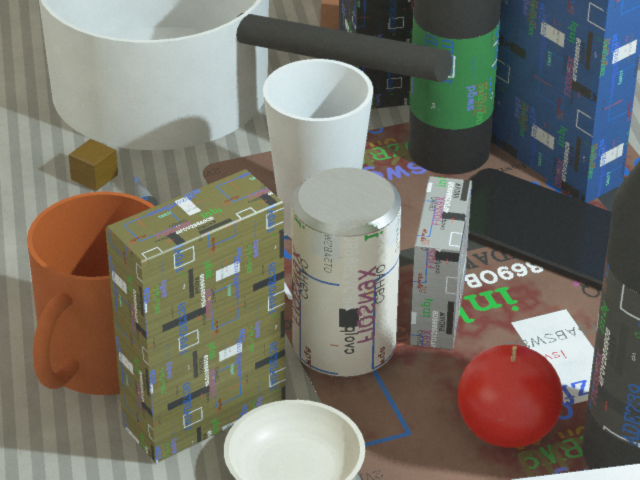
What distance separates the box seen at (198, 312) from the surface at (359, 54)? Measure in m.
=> approx. 0.3 m
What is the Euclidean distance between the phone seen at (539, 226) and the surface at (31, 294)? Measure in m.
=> approx. 0.3 m
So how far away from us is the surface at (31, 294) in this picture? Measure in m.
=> approx. 1.2 m
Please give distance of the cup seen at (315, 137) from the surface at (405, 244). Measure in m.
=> approx. 0.1 m
